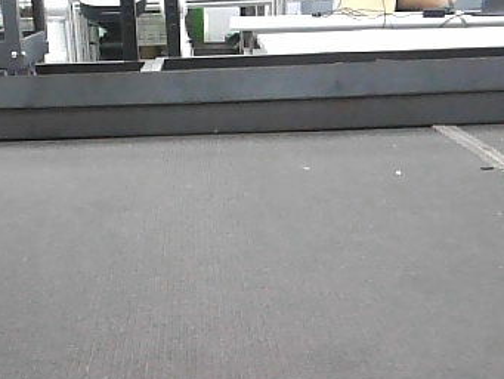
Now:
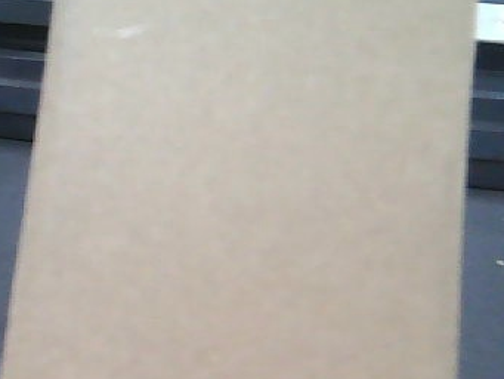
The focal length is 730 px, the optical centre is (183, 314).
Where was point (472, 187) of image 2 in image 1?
[354, 127]
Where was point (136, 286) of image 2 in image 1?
out of view
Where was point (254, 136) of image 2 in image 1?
out of view
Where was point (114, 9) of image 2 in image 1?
out of view
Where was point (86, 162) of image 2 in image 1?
out of view
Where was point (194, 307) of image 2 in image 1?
out of view
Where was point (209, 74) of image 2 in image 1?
out of view
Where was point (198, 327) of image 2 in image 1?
out of view
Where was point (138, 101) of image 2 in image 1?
out of view
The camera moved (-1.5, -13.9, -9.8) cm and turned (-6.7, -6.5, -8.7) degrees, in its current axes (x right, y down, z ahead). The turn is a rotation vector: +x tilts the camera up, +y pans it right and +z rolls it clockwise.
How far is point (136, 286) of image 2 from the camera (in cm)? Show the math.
Same point in image 1: out of view, so can't triangulate
Estimated depth ≈ 8.3 cm
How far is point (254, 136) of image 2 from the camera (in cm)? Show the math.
Same point in image 1: out of view, so can't triangulate
Estimated depth ≈ 8.3 cm
